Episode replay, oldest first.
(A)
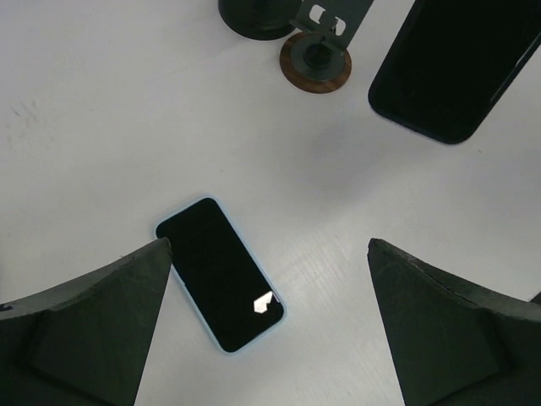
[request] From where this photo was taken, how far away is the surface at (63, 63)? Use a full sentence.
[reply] From the look of it, the surface at (63, 63) is 382 mm from the camera.
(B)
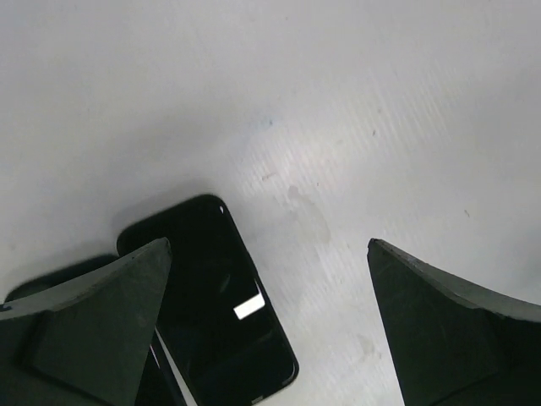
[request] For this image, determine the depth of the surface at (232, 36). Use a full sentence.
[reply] Along the camera's viewing axis, the surface at (232, 36) is 218 mm out.
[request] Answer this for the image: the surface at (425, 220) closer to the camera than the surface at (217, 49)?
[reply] No.
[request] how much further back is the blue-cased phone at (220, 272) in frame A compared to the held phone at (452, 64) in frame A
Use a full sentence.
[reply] From the camera, the blue-cased phone at (220, 272) in frame A is more distant than the held phone at (452, 64) in frame A by 134 mm.
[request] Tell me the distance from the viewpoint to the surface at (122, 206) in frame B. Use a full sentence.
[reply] The distance between the camera and the surface at (122, 206) in frame B comes out to 214 mm.
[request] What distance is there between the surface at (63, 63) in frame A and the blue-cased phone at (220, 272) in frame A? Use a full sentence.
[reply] The surface at (63, 63) in frame A and the blue-cased phone at (220, 272) in frame A are 306 mm apart.
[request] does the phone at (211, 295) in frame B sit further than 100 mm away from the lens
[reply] Yes.
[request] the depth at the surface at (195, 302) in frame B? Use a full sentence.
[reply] The photo places the surface at (195, 302) in frame B at a depth of 221 mm.
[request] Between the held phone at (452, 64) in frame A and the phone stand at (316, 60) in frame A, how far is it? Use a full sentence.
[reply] Measured point to point, the phone stand at (316, 60) in frame A and the held phone at (452, 64) in frame A are 243 mm apart.
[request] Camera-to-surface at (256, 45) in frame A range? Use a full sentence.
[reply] The surface at (256, 45) in frame A sits 420 mm from the camera.
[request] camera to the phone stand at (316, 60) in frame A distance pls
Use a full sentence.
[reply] Looking through the camera, the phone stand at (316, 60) in frame A is about 409 mm away.
